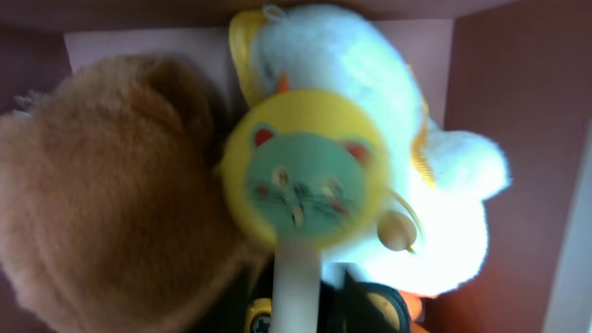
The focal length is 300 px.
**Question:** What is the brown plush's position relative to the fingertips, in the tool frame (cm)?
**Answer:** left by 4.9; up by 1.2; back by 0.4

